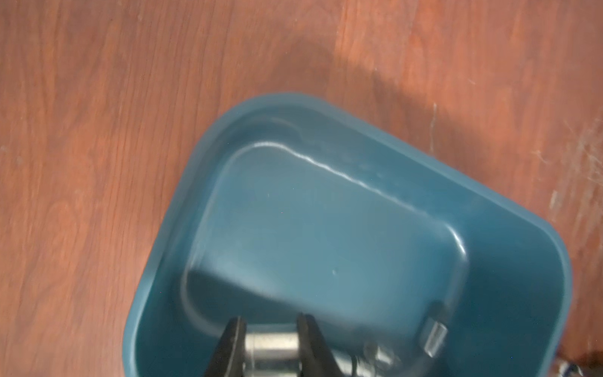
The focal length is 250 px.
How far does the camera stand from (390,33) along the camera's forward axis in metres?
0.20

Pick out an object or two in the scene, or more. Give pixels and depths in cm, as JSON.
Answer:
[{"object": "storage box", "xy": [328, 221], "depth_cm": 20.1}, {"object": "chrome socket", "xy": [270, 351], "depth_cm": 7.8}]

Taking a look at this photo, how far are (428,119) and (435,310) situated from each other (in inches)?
6.03

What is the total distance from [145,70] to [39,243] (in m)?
0.13

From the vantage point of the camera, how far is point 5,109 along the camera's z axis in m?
0.14

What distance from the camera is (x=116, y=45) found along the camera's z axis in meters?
0.15

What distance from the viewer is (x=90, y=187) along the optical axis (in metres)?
0.15

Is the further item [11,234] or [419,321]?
[419,321]

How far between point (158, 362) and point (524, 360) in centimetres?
22.8

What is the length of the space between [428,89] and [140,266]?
10.09 inches

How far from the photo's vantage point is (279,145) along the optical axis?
0.601ft

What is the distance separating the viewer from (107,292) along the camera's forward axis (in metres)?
0.16

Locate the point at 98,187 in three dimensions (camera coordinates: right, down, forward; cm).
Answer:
(-13.6, -0.1, 15.5)

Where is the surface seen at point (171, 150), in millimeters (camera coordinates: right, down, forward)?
(-91, -24, 165)

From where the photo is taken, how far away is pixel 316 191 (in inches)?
7.71

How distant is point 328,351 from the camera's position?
7.6 cm

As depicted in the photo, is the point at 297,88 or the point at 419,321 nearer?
the point at 297,88

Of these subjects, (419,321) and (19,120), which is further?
(419,321)
